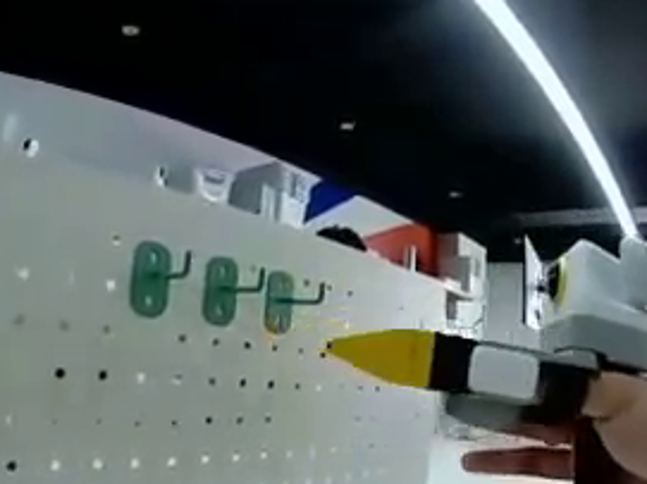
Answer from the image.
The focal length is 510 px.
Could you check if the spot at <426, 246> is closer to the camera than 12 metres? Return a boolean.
true
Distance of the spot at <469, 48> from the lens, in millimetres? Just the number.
2782
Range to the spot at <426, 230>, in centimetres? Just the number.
509.7
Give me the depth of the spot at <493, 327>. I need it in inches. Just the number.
204.1
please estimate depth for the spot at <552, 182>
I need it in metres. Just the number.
4.254
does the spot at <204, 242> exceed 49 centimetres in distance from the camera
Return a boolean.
false
